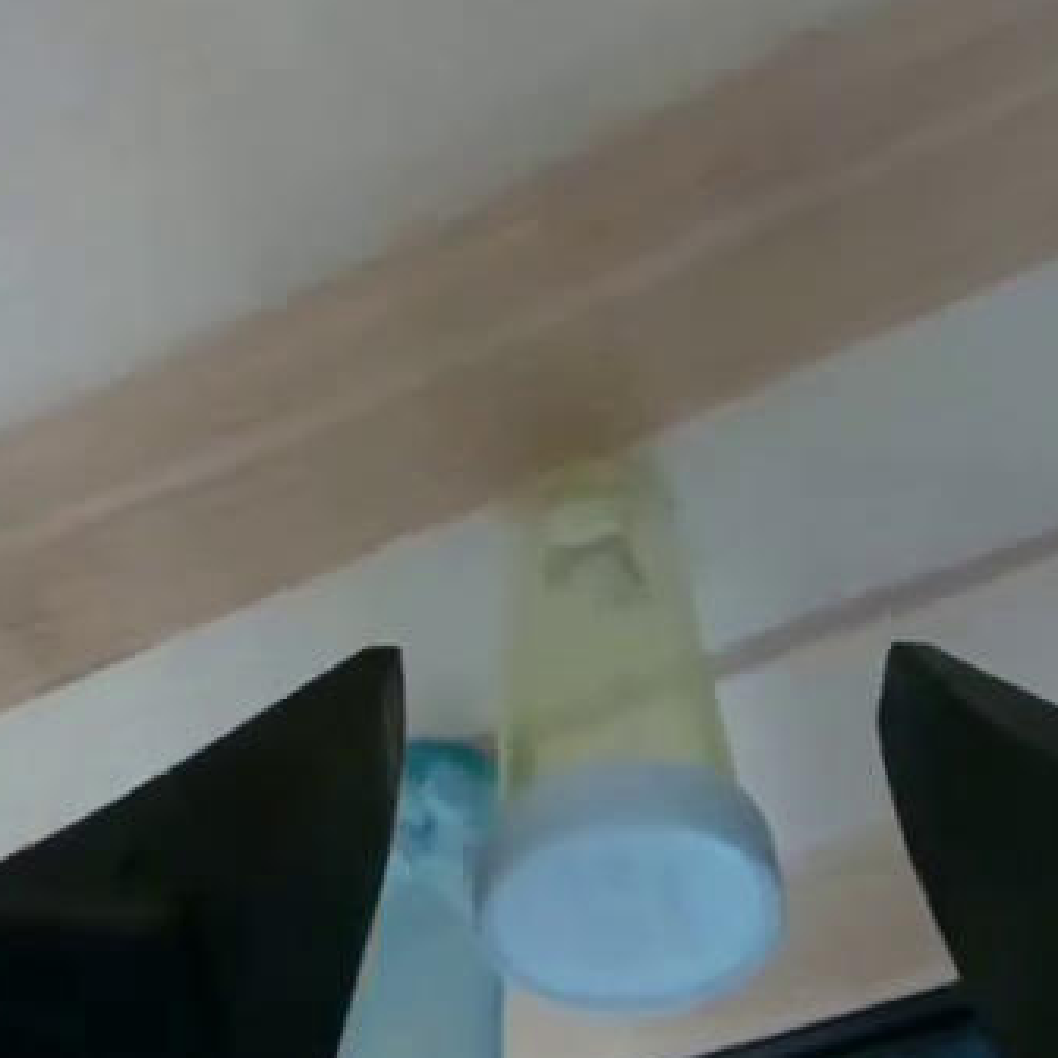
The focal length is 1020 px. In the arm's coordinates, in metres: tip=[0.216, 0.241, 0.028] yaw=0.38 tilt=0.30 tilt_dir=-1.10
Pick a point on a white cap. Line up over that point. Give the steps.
White cap: pixel (625, 861)
Going straight down, the gripper lands at: (654, 683)
Offset right in the image ≈ -0.007 m
Offset up in the image ≈ 0.008 m (measured parallel to the ground, though from here the point appears below the landing spot)
Image right, in the arm's axes = (cos(yaw), sin(yaw)) = (cos(0.38), sin(0.38)) = (0.929, 0.371)
Image up, in the arm's axes = (-sin(yaw), cos(yaw)) = (-0.371, 0.929)
Move = offset right * image right + offset up * image up = -0.007 * (0.929, 0.371) + 0.008 * (-0.371, 0.929) = (-0.009, 0.005) m
New position = tip + move = (0.216, 0.241) + (-0.009, 0.005) = (0.207, 0.246) m
Distance to move = sqrt((-0.009)^2 + 0.005^2) = 0.010 m
Lined up to begin with (within 0.02 m)? 0.010 < 0.02, so yes
